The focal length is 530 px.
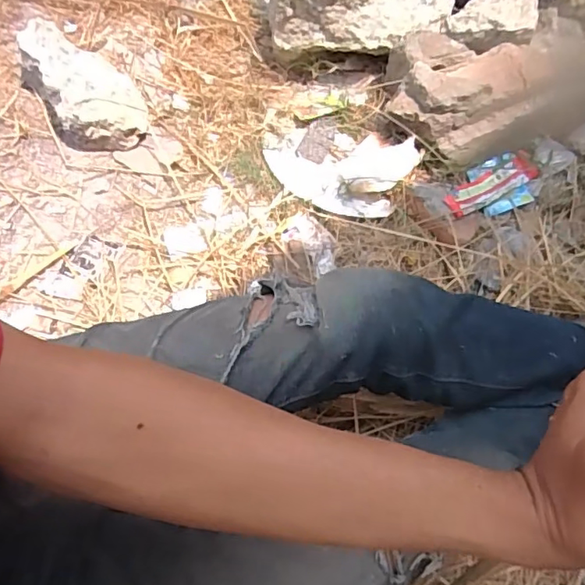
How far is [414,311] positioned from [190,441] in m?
0.32

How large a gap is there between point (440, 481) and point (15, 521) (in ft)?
1.08

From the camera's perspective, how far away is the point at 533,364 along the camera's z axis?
0.62 meters

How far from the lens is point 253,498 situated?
0.907 ft

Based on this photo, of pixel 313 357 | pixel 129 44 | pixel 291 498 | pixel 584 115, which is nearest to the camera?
pixel 291 498

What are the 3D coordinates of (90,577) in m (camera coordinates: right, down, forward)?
(-0.153, 0.216, 0.405)

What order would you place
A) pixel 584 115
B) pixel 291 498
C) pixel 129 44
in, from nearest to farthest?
pixel 291 498 < pixel 584 115 < pixel 129 44

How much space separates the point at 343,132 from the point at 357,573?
80.7 cm

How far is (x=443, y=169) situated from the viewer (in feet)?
3.18

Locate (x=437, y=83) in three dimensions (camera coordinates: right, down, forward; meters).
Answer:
(0.245, -0.354, 0.906)

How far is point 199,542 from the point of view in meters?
0.45

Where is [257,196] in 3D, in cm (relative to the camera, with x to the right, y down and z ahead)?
(-6.4, -17.9, 99.2)

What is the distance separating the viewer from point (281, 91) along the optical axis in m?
1.10

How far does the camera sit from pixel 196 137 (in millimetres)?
1056

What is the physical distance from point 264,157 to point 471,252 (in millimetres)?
428

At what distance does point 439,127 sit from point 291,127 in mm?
293

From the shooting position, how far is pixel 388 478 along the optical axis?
10.69 inches

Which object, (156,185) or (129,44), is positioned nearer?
(156,185)

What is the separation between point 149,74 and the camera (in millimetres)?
1116

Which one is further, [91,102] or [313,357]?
[91,102]

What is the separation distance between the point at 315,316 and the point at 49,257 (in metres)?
0.61

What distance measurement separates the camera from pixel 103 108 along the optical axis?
3.207 ft

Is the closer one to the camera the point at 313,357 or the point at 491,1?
the point at 313,357
